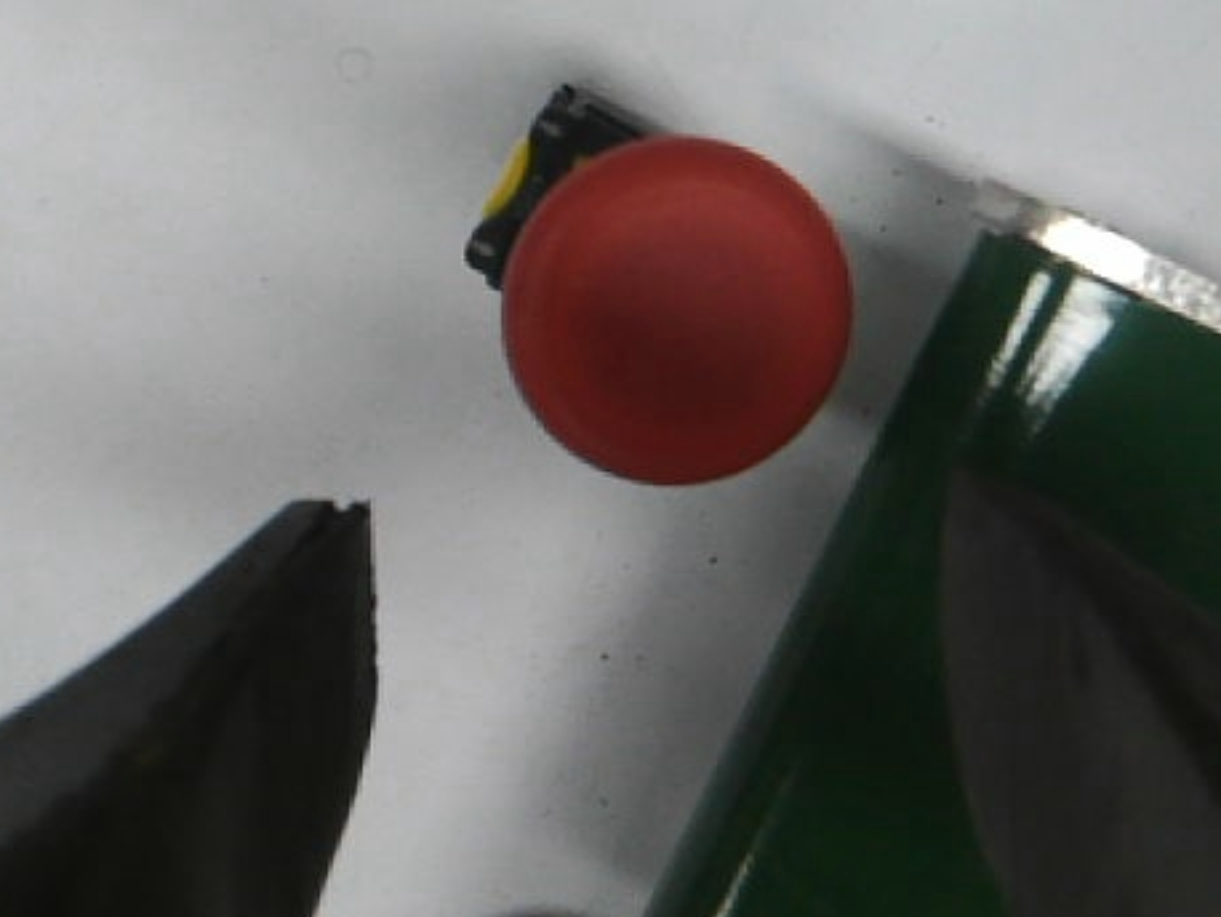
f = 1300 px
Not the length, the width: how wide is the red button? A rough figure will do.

4 cm

